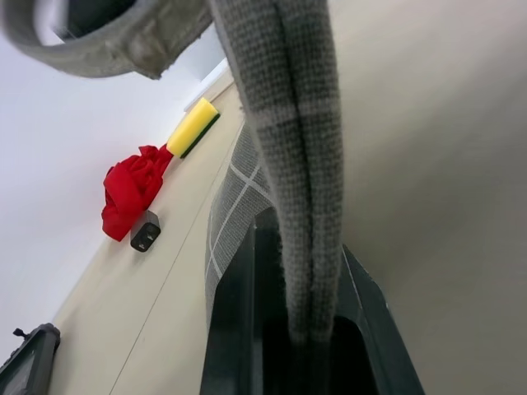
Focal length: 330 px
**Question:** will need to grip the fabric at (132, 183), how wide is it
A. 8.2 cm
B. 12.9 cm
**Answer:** A. 8.2 cm

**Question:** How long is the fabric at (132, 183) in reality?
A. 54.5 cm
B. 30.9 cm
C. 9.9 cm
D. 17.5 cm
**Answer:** D. 17.5 cm

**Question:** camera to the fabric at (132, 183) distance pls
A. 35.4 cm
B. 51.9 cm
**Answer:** B. 51.9 cm

